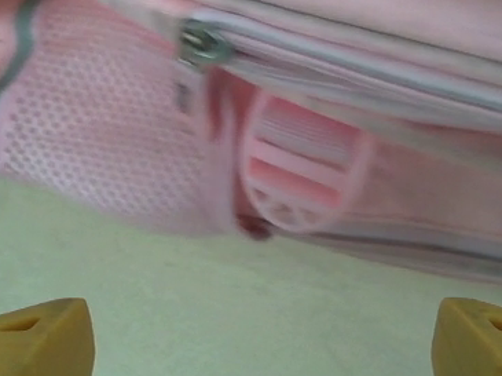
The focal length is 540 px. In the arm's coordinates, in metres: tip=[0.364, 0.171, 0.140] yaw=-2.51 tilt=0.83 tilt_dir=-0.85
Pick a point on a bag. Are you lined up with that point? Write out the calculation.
Bag: pixel (469, 8)
Spot straight below the gripper: (296, 330)
Error right in the image: about 0.041 m
Error up in the image: about 0.060 m
Image right, in the arm's axes = (cos(yaw), sin(yaw)) = (cos(-2.51), sin(-2.51)) = (-0.807, -0.590)
Image up, in the arm's axes = (-sin(yaw), cos(yaw)) = (0.590, -0.807)
Move = error right * image right + error up * image up = 0.041 * (-0.807, -0.590) + 0.060 * (0.590, -0.807) = (0.002, -0.073) m
New position = tip + move = (0.364, 0.171) + (0.002, -0.073) = (0.366, 0.098) m
Length of the move = sqrt(0.002^2 + (-0.073)^2) = 0.073 m
Lined up (within 0.02 m)? 0.073 >= 0.02, so no
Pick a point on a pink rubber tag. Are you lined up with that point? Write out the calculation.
Pink rubber tag: pixel (303, 165)
Spot straight below the gripper: (296, 330)
Error right in the image: about 0.007 m
Error up in the image: about 0.040 m
Image right, in the arm's axes = (cos(yaw), sin(yaw)) = (cos(-2.51), sin(-2.51)) = (-0.807, -0.590)
Image up, in the arm's axes = (-sin(yaw), cos(yaw)) = (0.590, -0.807)
Move = error right * image right + error up * image up = 0.007 * (-0.807, -0.590) + 0.040 * (0.590, -0.807) = (0.018, -0.036) m
New position = tip + move = (0.364, 0.171) + (0.018, -0.036) = (0.382, 0.135) m
Length of the move = sqrt(0.018^2 + (-0.036)^2) = 0.040 m
Lined up (within 0.02 m)? 0.040 >= 0.02, so no
